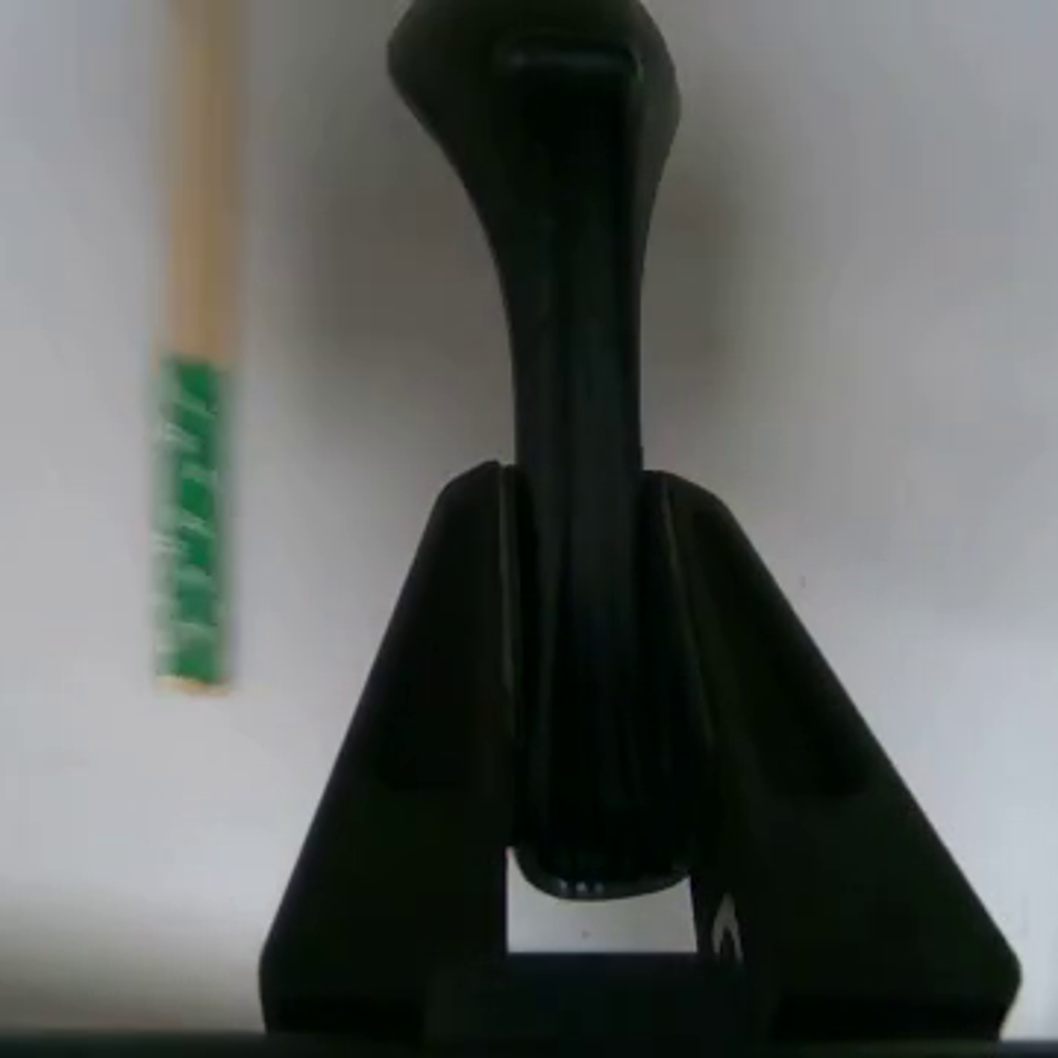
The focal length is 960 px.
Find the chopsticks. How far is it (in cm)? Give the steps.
Pixel: (195, 442)
Opposite edges: (162, 345), (236, 347)
Apparent size = sqrt((236 - 162)**2 + (347 - 345)**2) = 74 px
Actual size ~ 1.6 cm
Distance = focal length * actual size / apparent size = 960 * 1.6 / 74 = 20.8 cm
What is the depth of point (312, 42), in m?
0.20
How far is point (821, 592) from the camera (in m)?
0.20
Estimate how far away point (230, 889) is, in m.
0.22
